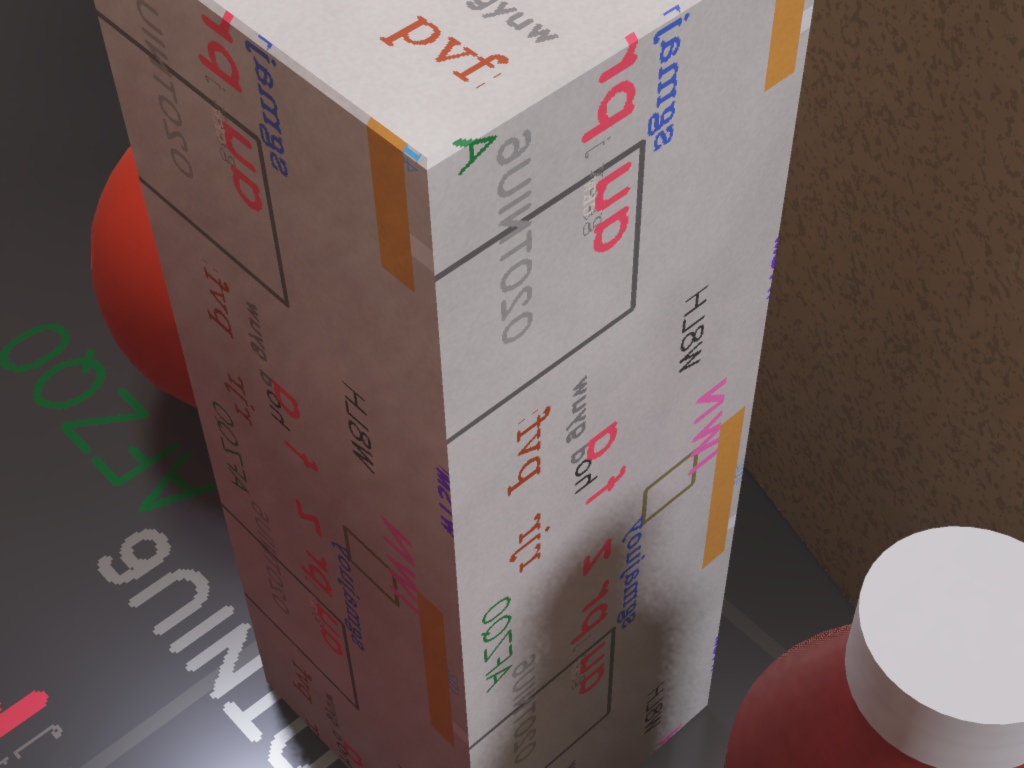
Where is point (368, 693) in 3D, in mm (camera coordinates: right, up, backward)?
(-28, -60, -315)

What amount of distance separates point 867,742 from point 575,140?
9.0 cm

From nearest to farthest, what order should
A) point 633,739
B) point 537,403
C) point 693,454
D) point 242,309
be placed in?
point 537,403, point 242,309, point 693,454, point 633,739

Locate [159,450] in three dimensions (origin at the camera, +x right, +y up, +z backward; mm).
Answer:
(-91, -17, -419)

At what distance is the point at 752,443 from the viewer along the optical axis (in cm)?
40.2

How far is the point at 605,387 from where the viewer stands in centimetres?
24.4

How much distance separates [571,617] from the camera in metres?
0.28

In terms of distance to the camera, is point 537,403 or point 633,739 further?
point 633,739

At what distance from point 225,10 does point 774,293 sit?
18.8cm

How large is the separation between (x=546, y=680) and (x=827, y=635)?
0.06 m

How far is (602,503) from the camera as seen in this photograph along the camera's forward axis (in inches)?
10.51

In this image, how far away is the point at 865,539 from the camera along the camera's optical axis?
36.6cm

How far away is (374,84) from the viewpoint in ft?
0.63

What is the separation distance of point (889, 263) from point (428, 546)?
11.9 cm

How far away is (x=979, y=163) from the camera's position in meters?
0.28

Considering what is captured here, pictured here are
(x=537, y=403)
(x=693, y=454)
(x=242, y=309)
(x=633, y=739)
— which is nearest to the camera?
(x=537, y=403)

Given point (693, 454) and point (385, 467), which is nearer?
point (385, 467)

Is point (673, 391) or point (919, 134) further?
point (919, 134)

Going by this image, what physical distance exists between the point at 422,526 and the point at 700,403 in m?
0.06

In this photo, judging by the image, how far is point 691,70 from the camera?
21.0cm

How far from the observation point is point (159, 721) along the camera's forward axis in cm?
36.8

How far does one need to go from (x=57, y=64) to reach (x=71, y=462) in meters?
0.17

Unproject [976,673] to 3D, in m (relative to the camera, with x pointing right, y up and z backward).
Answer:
(0.059, -0.037, -0.206)
